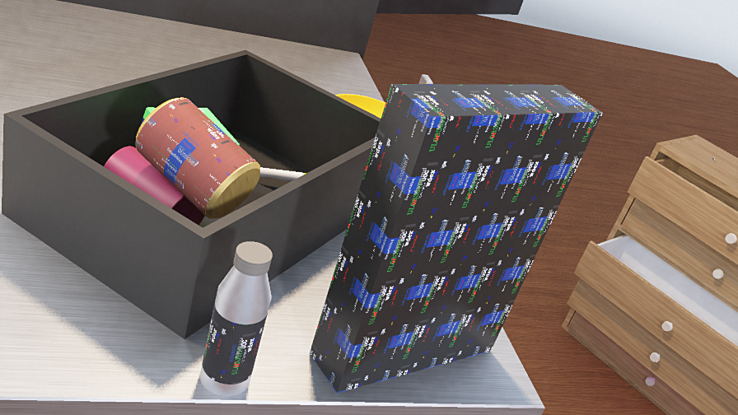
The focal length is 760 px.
The distance between the lens and the can at pixel (197, 157) is 73cm.
Relative to the camera, the box at pixel (446, 224) sits at a depth of 66cm.
The distance from the camera to the bottle at pixel (237, 322) comes out to 63cm.
The point at (25, 100) appears at a camera distance of 102cm.
The distance from the camera to the point at (259, 314) comes out to 64cm.
Along the camera's viewing axis, the point at (494, 229) is 70cm out.
